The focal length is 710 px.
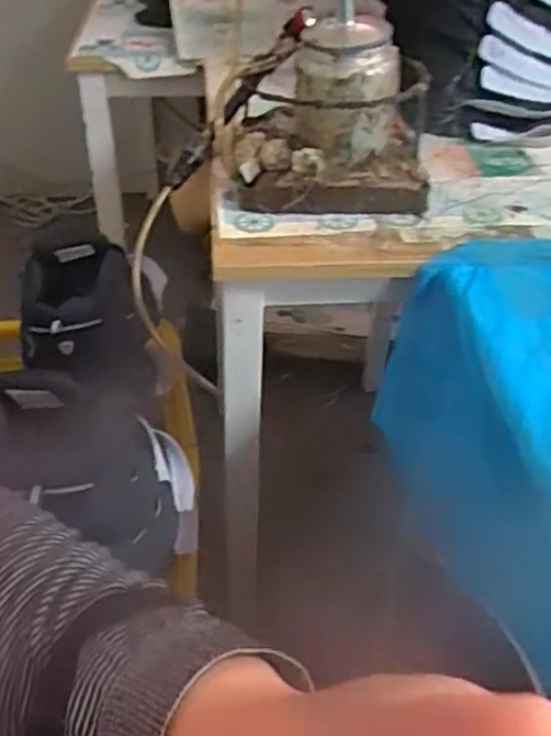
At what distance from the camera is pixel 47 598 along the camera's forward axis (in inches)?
11.27

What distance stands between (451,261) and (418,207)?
92mm

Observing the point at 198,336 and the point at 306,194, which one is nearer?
the point at 306,194

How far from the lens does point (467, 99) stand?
0.881 m

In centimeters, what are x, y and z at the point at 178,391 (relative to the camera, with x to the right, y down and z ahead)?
(-14.7, 3.5, 107.2)

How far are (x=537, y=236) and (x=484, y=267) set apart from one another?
0.327 ft

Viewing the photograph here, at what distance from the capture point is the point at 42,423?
0.691m

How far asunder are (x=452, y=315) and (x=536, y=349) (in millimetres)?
92

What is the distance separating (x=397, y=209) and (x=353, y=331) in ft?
3.155

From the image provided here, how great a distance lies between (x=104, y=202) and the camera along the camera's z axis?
1.393 meters

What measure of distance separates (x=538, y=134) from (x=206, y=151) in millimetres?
420

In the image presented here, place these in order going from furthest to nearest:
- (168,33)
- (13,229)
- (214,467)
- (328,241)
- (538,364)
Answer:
(13,229)
(214,467)
(168,33)
(328,241)
(538,364)

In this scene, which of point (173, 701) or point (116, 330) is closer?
point (173, 701)

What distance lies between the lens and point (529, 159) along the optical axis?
871 millimetres

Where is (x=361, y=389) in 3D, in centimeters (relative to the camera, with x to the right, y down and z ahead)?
(20.9, 5.1, 173.8)

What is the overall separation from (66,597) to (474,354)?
41.7 centimetres

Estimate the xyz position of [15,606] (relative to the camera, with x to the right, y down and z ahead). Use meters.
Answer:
(-0.105, 0.096, 0.288)

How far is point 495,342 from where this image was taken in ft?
1.933

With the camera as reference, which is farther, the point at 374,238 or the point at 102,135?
the point at 102,135

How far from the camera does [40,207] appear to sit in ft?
7.369

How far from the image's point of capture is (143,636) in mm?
244

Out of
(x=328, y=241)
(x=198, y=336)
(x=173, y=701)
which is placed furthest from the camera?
(x=198, y=336)

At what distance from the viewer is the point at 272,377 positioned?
1762mm
